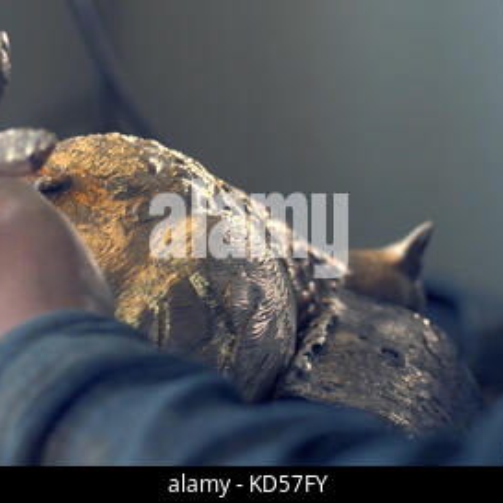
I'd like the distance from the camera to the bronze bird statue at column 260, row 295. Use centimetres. The bronze bird statue at column 260, row 295 sits about 74.4 centimetres away.
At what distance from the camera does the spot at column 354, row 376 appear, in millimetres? It's roughly 817 millimetres from the lens.
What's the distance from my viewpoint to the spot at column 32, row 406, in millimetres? That's 507 millimetres.
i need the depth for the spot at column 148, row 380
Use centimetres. It's 51.4 centimetres away.
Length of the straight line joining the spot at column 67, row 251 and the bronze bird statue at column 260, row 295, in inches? Around 6.8 inches, point to point.
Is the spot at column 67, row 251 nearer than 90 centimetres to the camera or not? yes
